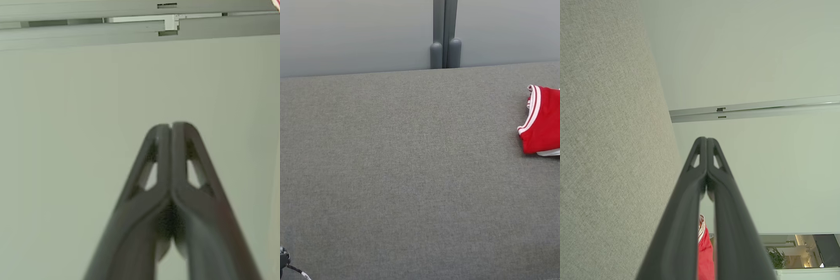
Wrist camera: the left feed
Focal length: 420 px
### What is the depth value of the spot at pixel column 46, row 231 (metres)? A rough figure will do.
That's 0.85 metres.

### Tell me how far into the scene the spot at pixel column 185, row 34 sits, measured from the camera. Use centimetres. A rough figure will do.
62 centimetres or so.

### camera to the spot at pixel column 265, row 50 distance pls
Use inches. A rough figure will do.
25 inches, roughly.

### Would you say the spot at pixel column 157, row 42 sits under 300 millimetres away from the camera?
no

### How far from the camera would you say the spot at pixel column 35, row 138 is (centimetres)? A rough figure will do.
It's roughly 73 centimetres from the lens.

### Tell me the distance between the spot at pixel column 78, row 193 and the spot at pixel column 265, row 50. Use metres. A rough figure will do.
That's roughly 0.42 metres.

